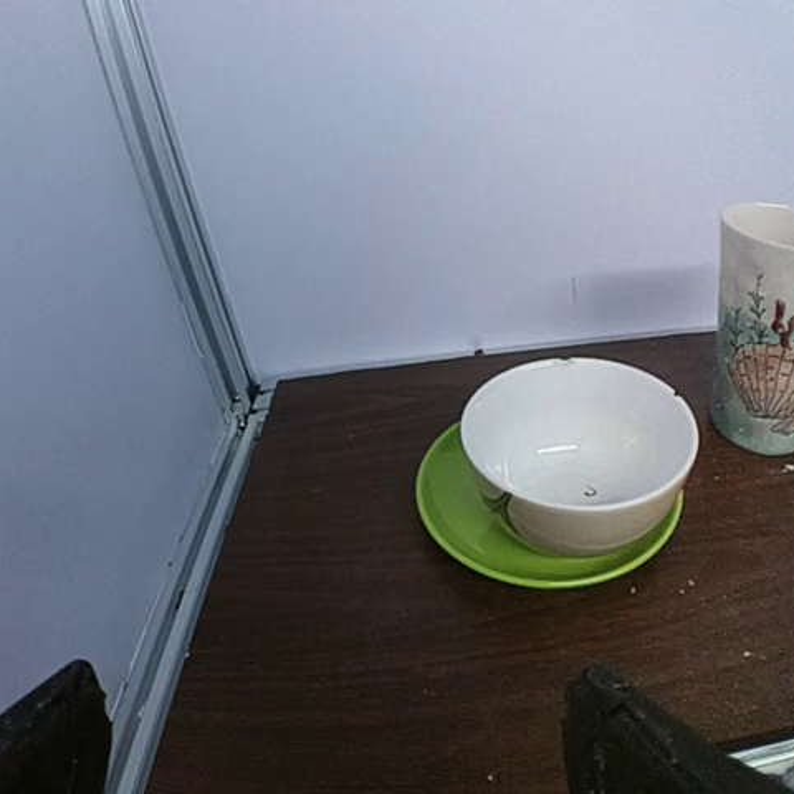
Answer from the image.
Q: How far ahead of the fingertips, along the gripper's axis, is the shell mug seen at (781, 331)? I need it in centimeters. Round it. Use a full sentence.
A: Depth-wise, along the approach, the shell mug seen at (781, 331) lies in front of the fingers by 17 centimeters.
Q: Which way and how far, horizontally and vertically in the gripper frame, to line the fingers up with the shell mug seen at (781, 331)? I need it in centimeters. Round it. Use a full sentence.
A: The alignment correction needed for the shell mug seen at (781, 331) in the gripper's frame is 24 centimeters right and 3 centimeters up.
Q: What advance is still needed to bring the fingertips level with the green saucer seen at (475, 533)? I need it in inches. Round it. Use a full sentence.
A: Along where the gripper points, the separation between its tips and the green saucer seen at (475, 533) is 7 inches.
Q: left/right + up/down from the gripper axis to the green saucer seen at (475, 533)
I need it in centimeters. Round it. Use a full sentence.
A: To center the green saucer seen at (475, 533) on the tool axis, the gripper moves 7 centimeters right and 9 centimeters down.
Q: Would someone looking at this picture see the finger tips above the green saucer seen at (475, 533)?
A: No.
